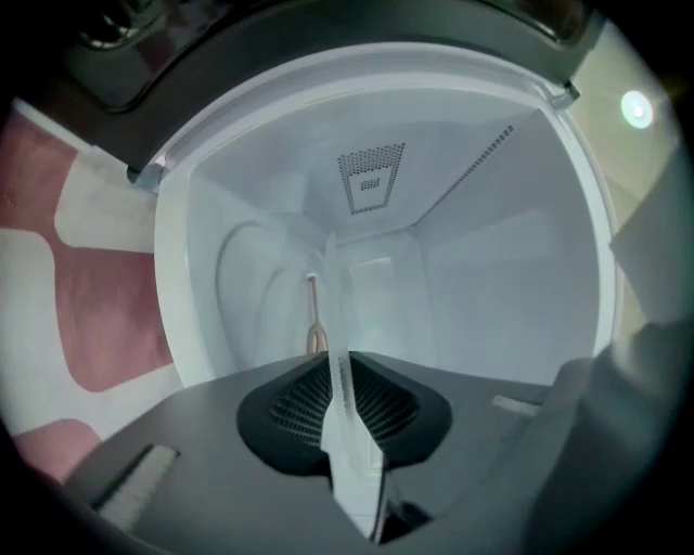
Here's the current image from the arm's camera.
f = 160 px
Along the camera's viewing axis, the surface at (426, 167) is 0.12 metres out.
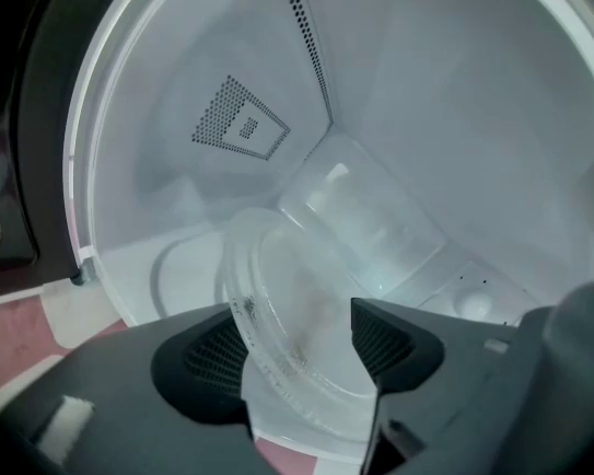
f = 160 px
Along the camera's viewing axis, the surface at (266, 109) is 0.12 metres out.
